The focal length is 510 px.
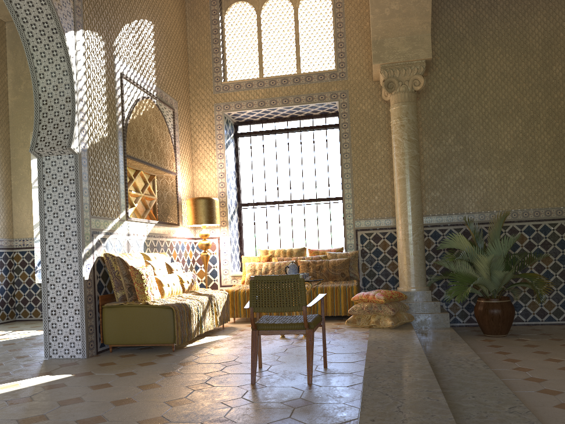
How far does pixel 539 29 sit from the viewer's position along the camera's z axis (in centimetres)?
1157

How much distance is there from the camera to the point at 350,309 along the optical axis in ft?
31.7

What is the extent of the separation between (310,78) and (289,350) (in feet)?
23.5

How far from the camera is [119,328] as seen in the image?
7.95 m

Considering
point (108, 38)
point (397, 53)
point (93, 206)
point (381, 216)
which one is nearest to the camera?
point (93, 206)

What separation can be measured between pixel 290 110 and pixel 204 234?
3.78 m

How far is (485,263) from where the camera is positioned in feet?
31.4

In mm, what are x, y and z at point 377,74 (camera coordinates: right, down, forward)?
(2117, -3059, 11688)

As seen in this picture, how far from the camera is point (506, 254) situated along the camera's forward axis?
32.4 feet

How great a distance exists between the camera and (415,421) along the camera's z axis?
415 centimetres

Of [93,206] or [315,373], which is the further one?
[93,206]

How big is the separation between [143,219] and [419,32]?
6800 millimetres

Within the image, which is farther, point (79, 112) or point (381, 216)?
point (381, 216)

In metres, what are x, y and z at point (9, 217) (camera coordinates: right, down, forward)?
(-7.19, 0.14, 13.55)

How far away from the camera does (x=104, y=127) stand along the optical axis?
8.77 metres

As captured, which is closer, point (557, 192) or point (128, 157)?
point (128, 157)

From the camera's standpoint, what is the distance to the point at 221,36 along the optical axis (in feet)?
42.7

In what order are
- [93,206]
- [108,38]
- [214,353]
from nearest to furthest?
[214,353] < [93,206] < [108,38]

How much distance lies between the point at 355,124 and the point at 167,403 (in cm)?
865

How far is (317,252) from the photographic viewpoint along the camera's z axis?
1194 cm

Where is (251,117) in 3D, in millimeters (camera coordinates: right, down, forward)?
(-793, -2406, 13308)

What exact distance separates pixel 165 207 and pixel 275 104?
3655 mm

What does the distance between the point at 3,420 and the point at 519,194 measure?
10.6 meters
